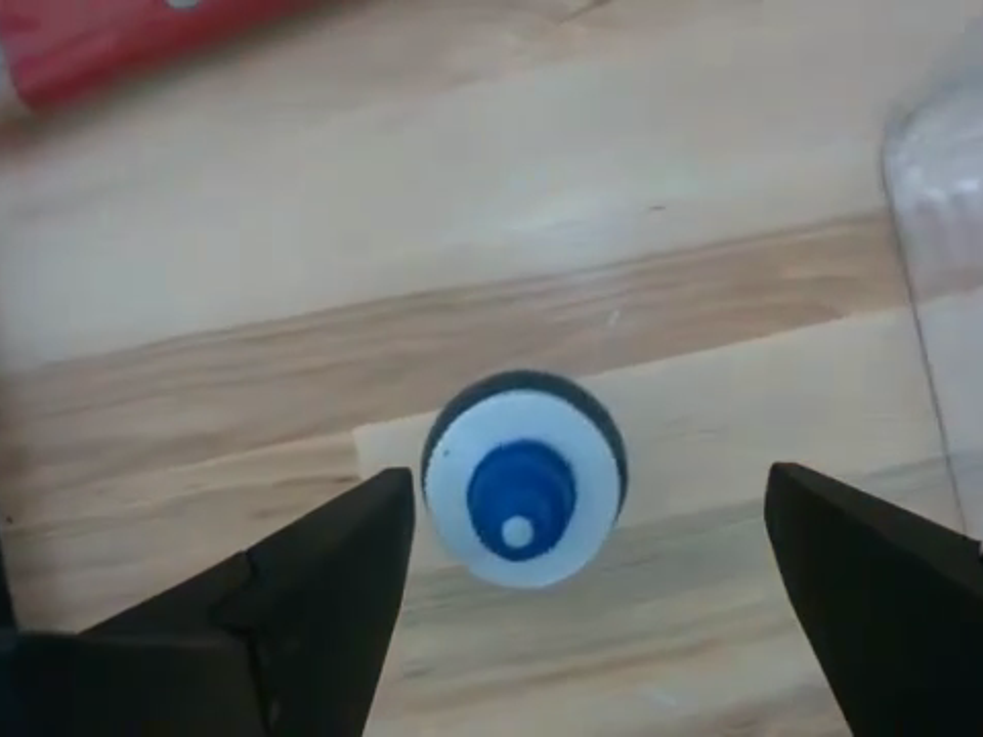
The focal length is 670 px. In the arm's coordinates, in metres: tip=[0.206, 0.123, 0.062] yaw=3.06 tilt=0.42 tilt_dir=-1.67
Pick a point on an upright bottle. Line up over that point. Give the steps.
Upright bottle: pixel (525, 482)
Spot straight below the gripper: (598, 488)
Gap right in the image ~ -0.013 m
Gap up in the image ~ 0.001 m
Image right, in the arm's axes = (cos(yaw), sin(yaw)) = (cos(3.06), sin(3.06)) = (-0.997, 0.082)
Image up, in the arm's axes = (-sin(yaw), cos(yaw)) = (-0.082, -0.997)
Move = gap right * image right + gap up * image up = -0.013 * (-0.997, 0.082) + 0.001 * (-0.082, -0.997) = (0.013, -0.002) m
New position = tip + move = (0.206, 0.123) + (0.013, -0.002) = (0.219, 0.121) m
Length of the move = sqrt(0.013**2 + (-0.002)**2) = 0.013 m
Lined up to begin with (within 0.02 m)? 0.013 < 0.02, so yes
